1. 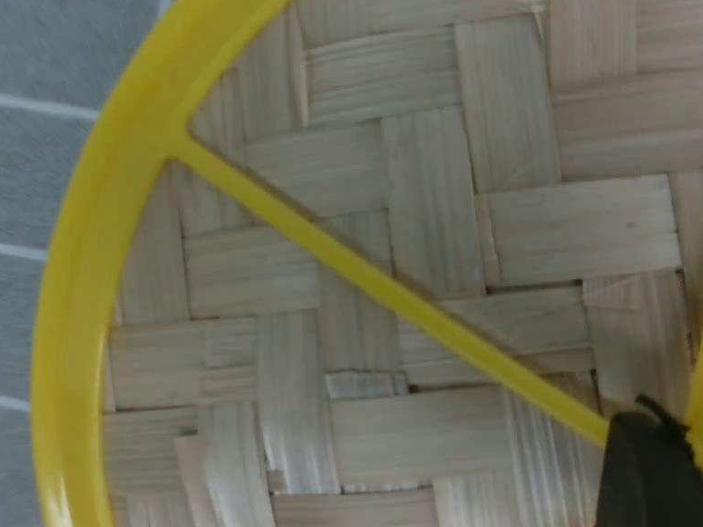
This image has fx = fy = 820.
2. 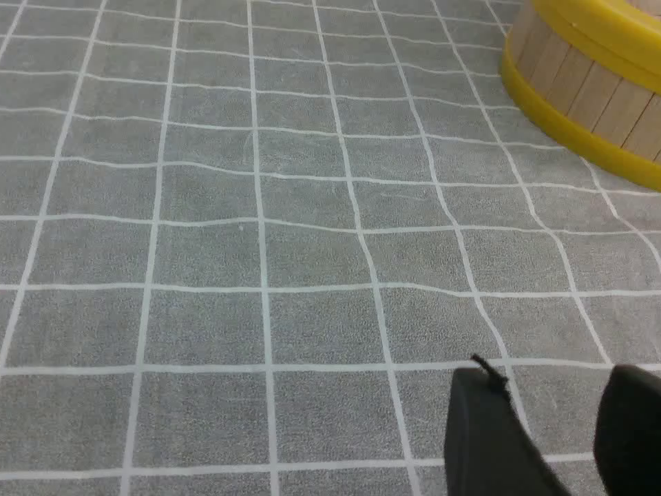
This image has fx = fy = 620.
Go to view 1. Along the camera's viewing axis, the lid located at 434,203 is 127 mm out.
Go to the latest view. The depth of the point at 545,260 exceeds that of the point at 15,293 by 68 mm.
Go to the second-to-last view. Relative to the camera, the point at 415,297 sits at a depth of 126 mm.
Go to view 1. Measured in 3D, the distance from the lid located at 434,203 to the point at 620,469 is 48 mm.
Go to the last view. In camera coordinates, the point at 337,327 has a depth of 254 mm.
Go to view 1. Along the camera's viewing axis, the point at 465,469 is 127 mm out.
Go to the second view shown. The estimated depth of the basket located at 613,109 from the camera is 353 mm.
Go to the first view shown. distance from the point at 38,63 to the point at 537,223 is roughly 163 mm
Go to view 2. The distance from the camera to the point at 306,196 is 308 mm.
